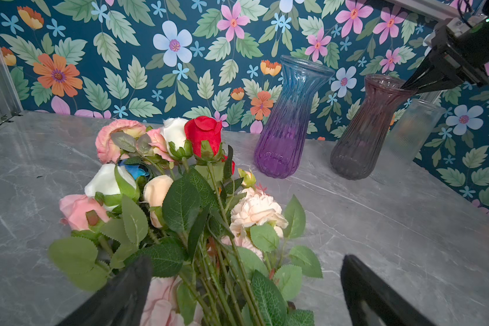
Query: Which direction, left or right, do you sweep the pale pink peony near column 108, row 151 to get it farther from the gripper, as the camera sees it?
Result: left
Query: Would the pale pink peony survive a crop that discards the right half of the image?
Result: yes
